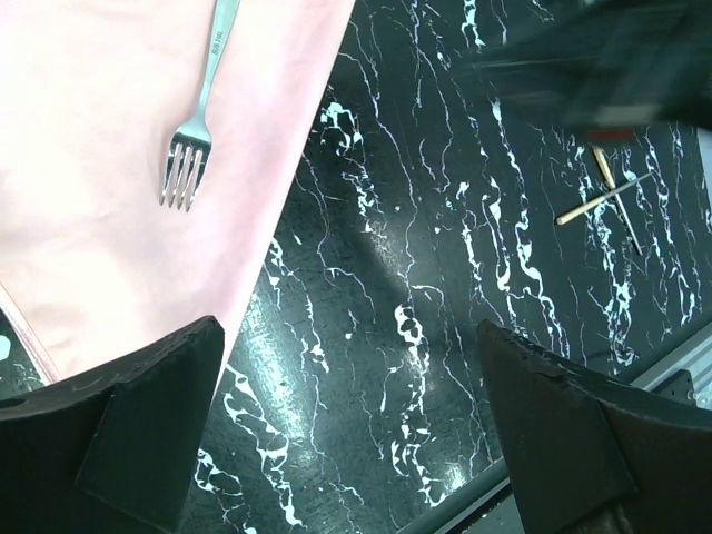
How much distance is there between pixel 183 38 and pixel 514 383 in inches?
13.19

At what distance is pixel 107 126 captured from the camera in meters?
0.298

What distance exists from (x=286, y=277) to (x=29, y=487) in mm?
299

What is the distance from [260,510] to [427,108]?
15.28 inches

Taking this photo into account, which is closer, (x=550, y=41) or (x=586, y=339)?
(x=550, y=41)

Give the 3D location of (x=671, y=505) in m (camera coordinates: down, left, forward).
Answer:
(0.035, -0.046, 0.063)

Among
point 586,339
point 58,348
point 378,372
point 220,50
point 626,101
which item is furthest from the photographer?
point 586,339

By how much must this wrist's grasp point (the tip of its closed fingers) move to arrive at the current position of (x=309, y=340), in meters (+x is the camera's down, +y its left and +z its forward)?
(0.040, 0.039, 0.218)

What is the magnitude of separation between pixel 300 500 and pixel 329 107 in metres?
0.336

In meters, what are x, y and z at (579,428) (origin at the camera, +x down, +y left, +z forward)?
(0.031, -0.043, 0.084)

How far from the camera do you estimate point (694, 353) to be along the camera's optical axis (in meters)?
0.635

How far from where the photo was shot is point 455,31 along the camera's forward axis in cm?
43.6

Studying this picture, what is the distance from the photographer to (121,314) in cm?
30.1

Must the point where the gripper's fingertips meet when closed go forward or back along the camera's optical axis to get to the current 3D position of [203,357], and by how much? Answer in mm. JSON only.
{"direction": "back", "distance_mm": 23}

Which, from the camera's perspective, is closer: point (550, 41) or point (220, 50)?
point (550, 41)

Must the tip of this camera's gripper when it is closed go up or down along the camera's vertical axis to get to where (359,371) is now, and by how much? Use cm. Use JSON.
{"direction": "down", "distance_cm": 7.0}

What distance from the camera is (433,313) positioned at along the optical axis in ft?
1.392

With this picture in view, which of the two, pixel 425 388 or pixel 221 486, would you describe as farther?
pixel 425 388

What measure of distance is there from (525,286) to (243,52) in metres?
0.364

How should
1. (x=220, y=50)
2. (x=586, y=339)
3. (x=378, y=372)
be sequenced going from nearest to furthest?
(x=220, y=50)
(x=378, y=372)
(x=586, y=339)

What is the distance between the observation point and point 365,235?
15.37 inches

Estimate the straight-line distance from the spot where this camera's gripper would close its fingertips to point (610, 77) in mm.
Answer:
178

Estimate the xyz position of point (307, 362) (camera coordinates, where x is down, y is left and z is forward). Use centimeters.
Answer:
(7.7, 4.2, 36.7)

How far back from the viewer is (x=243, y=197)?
339 mm

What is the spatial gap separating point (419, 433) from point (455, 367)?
0.240 feet

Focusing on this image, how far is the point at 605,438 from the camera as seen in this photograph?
0.248ft

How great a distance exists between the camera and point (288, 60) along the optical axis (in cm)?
35.4
